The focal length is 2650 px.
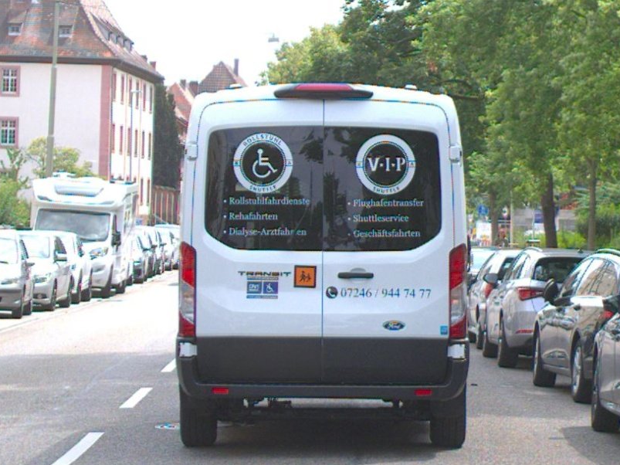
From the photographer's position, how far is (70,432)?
789 inches

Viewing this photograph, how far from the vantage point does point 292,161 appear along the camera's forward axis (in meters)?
17.1

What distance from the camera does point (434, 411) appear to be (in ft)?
58.8

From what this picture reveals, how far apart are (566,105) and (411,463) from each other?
42.0 metres

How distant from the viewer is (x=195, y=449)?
1850cm

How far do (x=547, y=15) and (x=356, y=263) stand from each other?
45.2m

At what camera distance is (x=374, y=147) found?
17185 mm

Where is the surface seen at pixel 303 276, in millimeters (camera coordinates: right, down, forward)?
(-40, 285, 17181)

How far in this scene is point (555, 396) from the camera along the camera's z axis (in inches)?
998

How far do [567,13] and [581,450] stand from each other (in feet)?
133

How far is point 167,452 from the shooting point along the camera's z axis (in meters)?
18.4

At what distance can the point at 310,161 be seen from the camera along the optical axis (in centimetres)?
1713

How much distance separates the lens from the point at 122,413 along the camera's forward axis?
21.9 meters

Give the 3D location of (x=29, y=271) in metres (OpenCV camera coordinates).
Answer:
(-4.99, 0.70, 47.21)

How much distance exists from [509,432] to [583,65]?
39.2 metres

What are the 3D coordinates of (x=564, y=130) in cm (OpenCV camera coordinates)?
(572, -227, 5933)

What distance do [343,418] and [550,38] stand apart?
41723 millimetres
